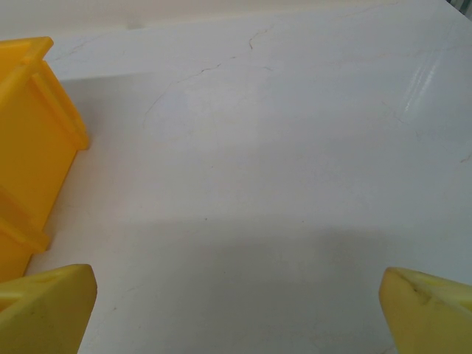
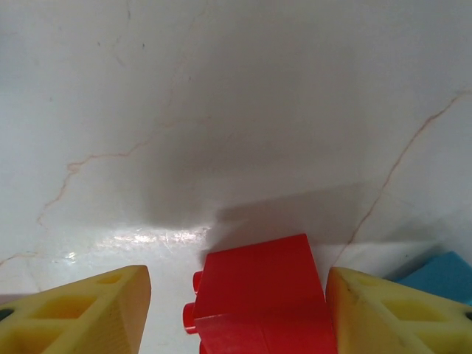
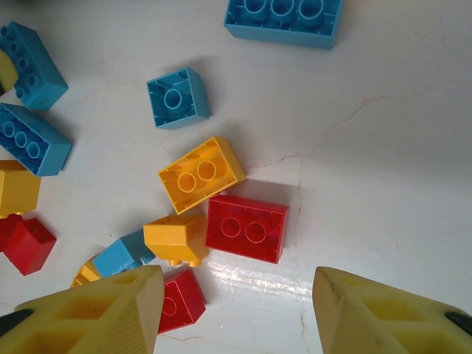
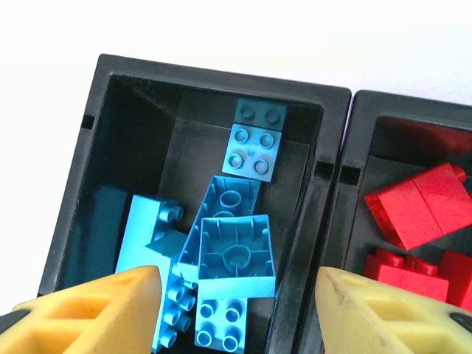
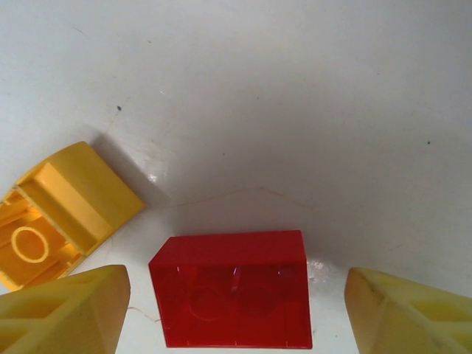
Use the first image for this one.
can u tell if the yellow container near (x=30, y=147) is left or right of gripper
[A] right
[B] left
[B] left
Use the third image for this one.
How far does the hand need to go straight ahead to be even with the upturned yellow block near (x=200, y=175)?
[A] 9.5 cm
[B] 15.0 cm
[A] 9.5 cm
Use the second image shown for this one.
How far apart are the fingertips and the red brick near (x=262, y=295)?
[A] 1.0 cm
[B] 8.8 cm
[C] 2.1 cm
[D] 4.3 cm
[A] 1.0 cm
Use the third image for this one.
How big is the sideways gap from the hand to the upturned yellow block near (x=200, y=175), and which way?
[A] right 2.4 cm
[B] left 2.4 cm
[B] left 2.4 cm
